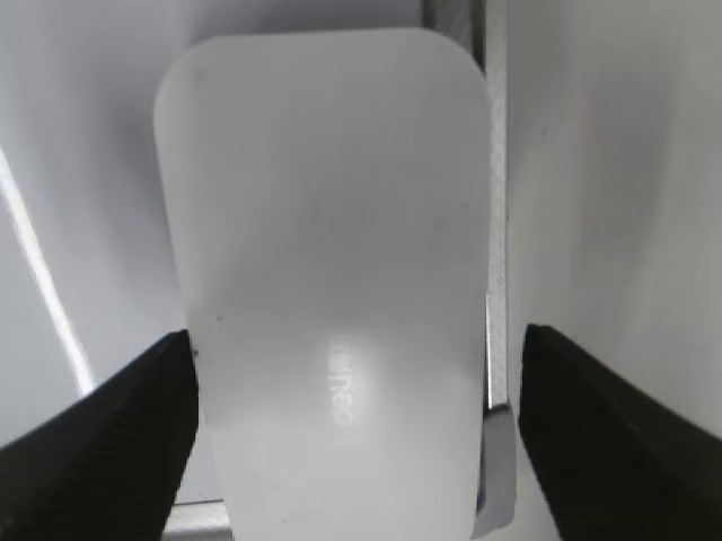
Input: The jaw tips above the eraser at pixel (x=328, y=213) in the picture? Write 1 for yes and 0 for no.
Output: 0
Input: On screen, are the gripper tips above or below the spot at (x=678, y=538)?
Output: above
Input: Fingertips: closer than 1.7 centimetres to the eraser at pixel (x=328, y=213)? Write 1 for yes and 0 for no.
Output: 0
